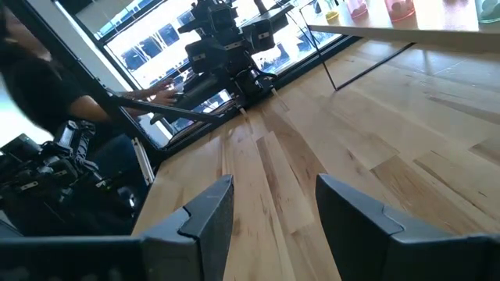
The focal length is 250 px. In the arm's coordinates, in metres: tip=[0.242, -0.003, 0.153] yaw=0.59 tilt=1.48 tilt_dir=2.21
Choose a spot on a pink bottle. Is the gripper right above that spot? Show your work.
Pink bottle: pixel (396, 11)
Going straight down, the gripper lands: below the picture
Gap right in the picture ≈ 0.157 m
Gap up in the picture ≈ 0.213 m
Picture right, in the arm's axes = (cos(yaw), sin(yaw)) = (cos(0.59), sin(0.59)) = (0.831, 0.556)
Picture up, in the arm's axes = (-sin(yaw), cos(yaw)) = (-0.556, 0.831)
Move = gap right × picture right + gap up × picture up = 0.157 × (0.831, 0.556) + 0.213 × (-0.556, 0.831) = (0.012, 0.264) m
New position = tip + move = (0.242, -0.003) + (0.012, 0.264) = (0.254, 0.261) m
Distance to move = √(0.012² + 0.264²) = 0.264 m
Lined up (within 0.02 m)? 0.264 ≥ 0.02, so no
